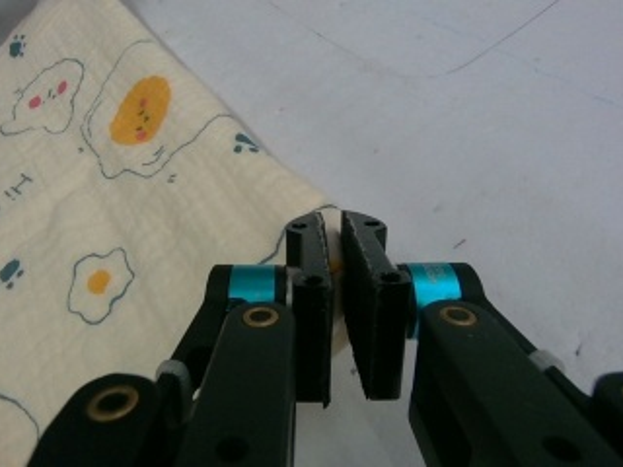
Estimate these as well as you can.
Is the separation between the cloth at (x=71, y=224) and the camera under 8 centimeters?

No

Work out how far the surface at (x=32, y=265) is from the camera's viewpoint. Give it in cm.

17.2 centimeters

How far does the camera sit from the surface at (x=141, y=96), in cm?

20.0 centimeters

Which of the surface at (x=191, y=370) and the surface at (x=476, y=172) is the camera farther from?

The surface at (x=476, y=172)

